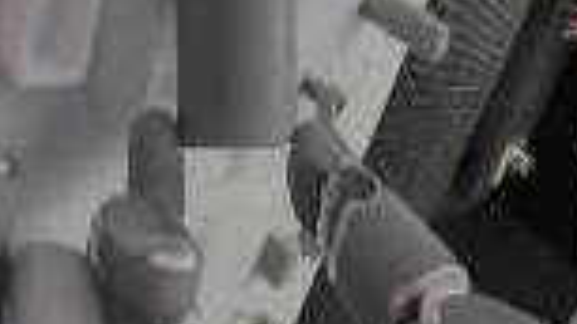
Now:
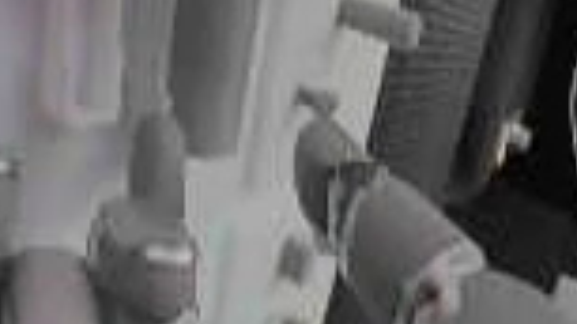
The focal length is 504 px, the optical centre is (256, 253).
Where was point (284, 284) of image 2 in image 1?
[261, 281]
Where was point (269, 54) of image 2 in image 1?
[278, 34]
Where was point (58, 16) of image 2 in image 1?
out of view
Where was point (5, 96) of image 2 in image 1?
out of view
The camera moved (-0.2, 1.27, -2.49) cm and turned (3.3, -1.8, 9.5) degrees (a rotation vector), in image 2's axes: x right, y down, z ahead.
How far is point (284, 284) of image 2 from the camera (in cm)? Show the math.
In image 1: (261, 281)
Lens distortion: small
With the camera's turn undone = (261, 281) rotated by (-3.3, 1.8, -9.5) degrees = (284, 308)
Shift in y = 308 - 284 = 24 px
Pixels from centre = 308 - 253 = 55 px
Depth = (focal length × move down - pixels from centre × move ahead) / shift = (504 × 1.27 - 55 × (-2.49)) / 24 = (640.08 - (-136.95)) / 24 = 777.03 / 24 = 32.4 cm
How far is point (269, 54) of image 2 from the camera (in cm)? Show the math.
In image 1: (278, 34)
Lens distortion: too large to triangulate
Depth by eye ≈ 22.0 cm
